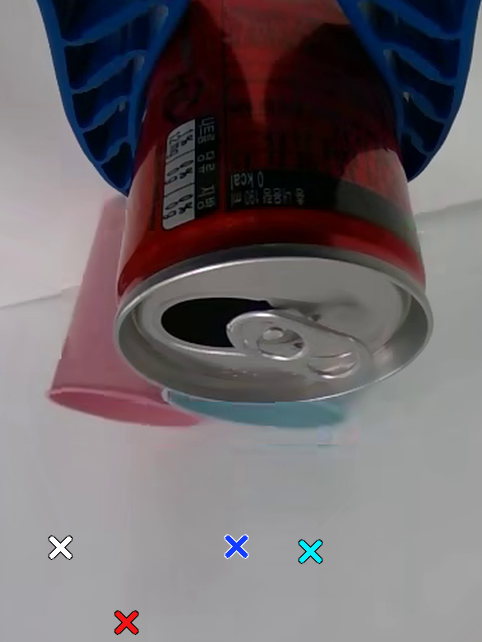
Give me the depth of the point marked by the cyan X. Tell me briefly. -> Estimated at 46.7 centimetres.
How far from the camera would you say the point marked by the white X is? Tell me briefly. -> The depth is 65.1 centimetres.
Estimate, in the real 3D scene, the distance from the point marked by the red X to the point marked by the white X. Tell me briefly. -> The distance is about 15.0 centimetres.
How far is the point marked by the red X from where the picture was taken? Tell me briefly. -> Around 55.1 centimetres.
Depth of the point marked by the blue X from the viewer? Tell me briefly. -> Looks like 51.1 centimetres.
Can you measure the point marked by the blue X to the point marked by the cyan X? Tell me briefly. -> approx 8.2 centimetres
